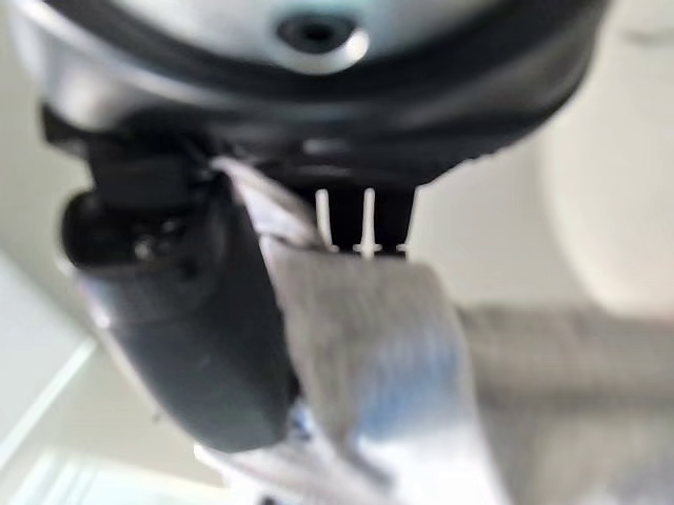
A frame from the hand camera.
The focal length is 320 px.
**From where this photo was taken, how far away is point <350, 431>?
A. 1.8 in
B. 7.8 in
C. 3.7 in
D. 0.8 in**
C. 3.7 in

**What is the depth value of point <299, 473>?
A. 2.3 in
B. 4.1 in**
B. 4.1 in

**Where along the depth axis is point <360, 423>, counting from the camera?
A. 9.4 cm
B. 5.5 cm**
A. 9.4 cm

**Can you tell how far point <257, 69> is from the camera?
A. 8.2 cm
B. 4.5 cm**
B. 4.5 cm

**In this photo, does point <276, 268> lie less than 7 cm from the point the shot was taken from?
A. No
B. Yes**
A. No

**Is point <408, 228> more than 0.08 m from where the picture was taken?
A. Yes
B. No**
A. Yes

